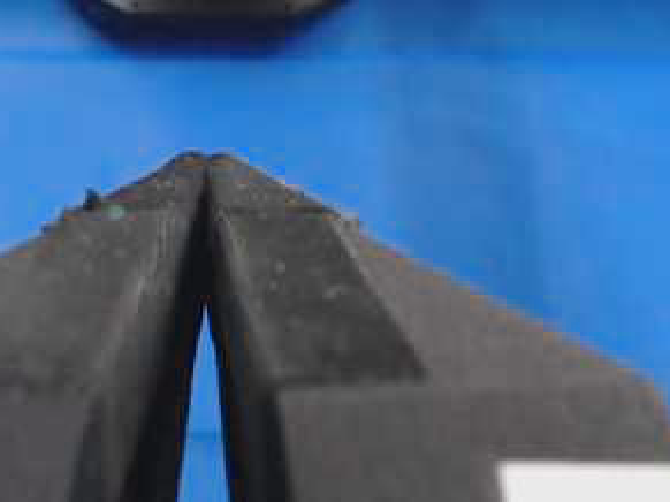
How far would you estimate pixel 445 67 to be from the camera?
2.481ft

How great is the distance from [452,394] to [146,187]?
0.063m

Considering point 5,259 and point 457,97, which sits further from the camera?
point 457,97

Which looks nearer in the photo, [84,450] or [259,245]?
[84,450]

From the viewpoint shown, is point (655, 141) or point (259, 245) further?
point (655, 141)

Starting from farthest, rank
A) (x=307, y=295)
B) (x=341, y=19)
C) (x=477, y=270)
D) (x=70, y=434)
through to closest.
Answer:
1. (x=341, y=19)
2. (x=477, y=270)
3. (x=307, y=295)
4. (x=70, y=434)

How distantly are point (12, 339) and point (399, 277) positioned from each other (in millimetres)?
33

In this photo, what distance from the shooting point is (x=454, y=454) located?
88 millimetres

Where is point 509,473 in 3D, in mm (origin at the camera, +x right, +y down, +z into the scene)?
(10, 12, 84)

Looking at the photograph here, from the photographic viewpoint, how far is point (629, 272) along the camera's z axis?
2.076 feet

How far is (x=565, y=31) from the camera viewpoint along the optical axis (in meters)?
0.781

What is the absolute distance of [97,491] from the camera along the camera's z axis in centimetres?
9.6

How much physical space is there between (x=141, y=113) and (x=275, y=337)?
611 millimetres

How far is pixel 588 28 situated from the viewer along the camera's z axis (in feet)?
2.567

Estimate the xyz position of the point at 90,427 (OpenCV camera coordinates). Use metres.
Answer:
(-0.015, 0.011, 0.092)

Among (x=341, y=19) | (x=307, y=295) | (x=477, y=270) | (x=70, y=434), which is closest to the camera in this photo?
(x=70, y=434)

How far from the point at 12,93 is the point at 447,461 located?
2.141 ft

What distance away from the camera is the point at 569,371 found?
0.316 ft

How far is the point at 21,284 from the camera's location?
0.113m

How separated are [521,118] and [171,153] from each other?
17.3cm

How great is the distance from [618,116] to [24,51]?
0.300 meters

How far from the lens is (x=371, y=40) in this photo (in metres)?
0.767

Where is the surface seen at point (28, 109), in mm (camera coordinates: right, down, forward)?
(-149, -68, 702)
